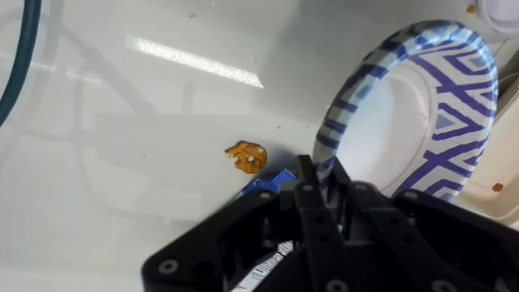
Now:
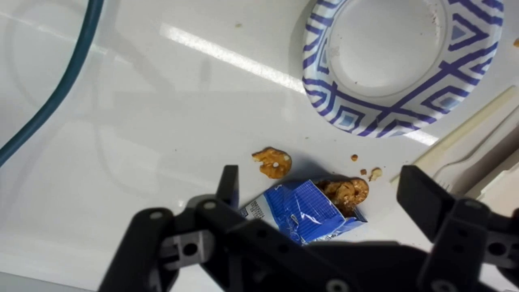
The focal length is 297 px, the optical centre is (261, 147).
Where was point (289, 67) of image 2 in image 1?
[250, 56]
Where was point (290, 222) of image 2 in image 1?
hidden
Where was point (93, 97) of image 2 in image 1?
[48, 110]
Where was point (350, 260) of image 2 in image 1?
on the gripper
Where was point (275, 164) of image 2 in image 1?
[250, 158]
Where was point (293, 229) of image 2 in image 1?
hidden
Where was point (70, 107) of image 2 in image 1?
[25, 123]
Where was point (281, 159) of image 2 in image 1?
[255, 152]
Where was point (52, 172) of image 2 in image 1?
[15, 197]
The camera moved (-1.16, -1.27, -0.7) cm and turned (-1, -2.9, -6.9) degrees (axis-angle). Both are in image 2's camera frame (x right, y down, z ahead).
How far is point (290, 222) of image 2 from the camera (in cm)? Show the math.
Same point in image 1: hidden, so can't triangulate
Depth by eye ~ 31.2 cm
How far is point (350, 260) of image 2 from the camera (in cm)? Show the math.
Same point in image 1: it moves with the camera, so can't triangulate
Depth by eye ~ 8.8 cm
